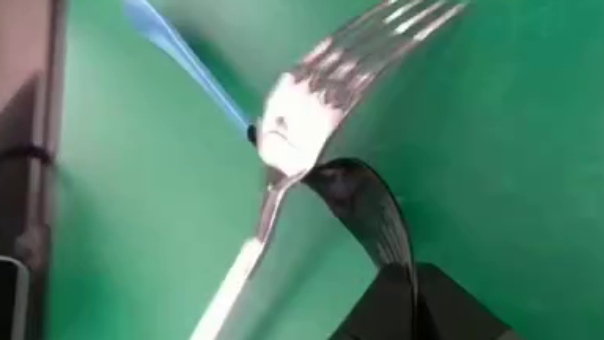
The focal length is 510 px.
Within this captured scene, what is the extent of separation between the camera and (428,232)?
0.117 metres

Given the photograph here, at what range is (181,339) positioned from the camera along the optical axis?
0.157 m

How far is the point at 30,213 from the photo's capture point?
234 millimetres

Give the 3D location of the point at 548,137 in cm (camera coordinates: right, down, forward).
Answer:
(5.3, -0.7, 10.6)

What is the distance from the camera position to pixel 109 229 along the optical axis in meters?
0.196

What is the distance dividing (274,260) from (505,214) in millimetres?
65

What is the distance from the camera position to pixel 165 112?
194mm

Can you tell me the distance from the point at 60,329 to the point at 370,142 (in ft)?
0.472

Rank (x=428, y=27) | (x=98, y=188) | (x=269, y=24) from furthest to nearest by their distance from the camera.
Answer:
(x=98, y=188) > (x=269, y=24) > (x=428, y=27)

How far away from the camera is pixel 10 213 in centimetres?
24.3

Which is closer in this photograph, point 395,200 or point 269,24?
point 395,200

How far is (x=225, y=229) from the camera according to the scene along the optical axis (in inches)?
6.23

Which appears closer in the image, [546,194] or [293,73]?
[546,194]

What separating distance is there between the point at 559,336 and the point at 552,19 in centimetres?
7.0

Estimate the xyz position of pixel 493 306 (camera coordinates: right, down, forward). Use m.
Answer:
(0.041, 0.029, 0.104)

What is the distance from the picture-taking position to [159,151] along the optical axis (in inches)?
7.45

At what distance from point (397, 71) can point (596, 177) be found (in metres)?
0.057
